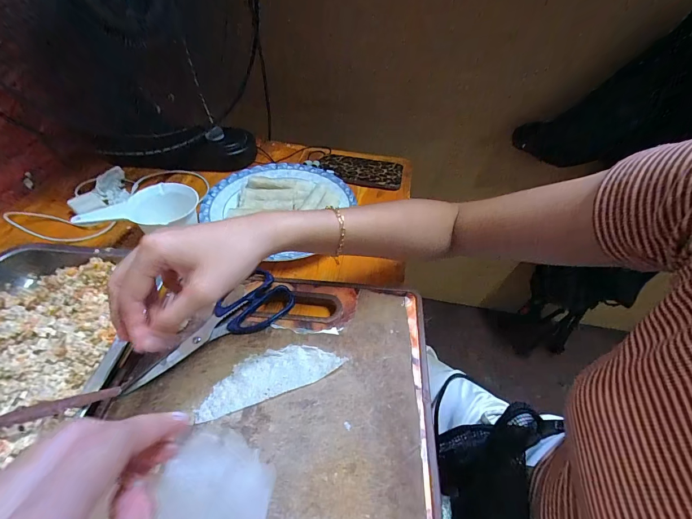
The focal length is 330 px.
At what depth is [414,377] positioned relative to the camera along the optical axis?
32.5 centimetres

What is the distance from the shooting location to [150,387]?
0.309m

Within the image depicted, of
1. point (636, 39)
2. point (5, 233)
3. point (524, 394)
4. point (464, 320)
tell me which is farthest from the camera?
point (464, 320)

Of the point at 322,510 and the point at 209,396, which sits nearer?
the point at 322,510

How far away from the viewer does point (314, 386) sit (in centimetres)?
31.6

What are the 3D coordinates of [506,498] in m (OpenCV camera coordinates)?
(0.192, 0.286, 0.393)

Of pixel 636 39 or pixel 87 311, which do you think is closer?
pixel 87 311

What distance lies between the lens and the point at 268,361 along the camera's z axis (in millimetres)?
330

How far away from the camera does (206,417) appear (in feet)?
0.959

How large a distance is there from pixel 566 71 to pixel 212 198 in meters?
0.760

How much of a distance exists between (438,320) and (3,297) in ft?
3.895

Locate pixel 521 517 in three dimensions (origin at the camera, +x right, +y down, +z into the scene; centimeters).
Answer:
(20.4, 29.9, 38.3)

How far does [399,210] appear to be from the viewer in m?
0.334

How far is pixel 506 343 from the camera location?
1204 millimetres

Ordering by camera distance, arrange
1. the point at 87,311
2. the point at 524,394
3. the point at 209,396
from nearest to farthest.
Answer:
the point at 209,396, the point at 87,311, the point at 524,394

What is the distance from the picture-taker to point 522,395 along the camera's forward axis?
1101mm

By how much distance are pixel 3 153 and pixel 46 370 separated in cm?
37.6

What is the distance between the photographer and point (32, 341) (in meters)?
0.332

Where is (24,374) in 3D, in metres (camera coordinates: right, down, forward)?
(-0.307, 0.110, 0.314)

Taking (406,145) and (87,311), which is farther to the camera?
(406,145)

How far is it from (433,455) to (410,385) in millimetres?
60

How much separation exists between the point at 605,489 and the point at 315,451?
0.203m

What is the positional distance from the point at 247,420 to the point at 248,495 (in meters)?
0.099
